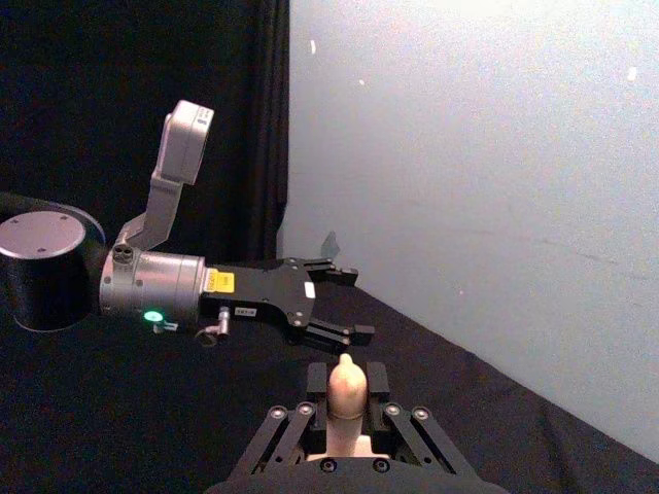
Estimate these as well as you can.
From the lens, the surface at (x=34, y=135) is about 75.1 cm away.
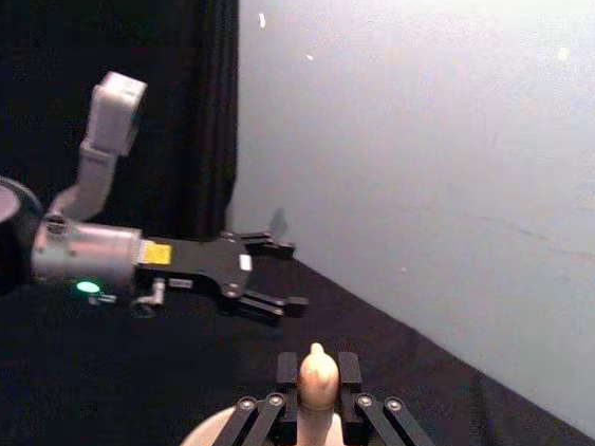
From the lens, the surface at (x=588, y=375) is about 40.6 cm away.
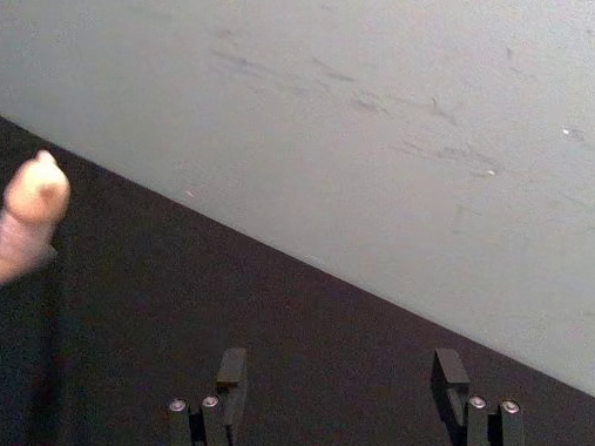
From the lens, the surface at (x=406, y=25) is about 35.8 cm away.
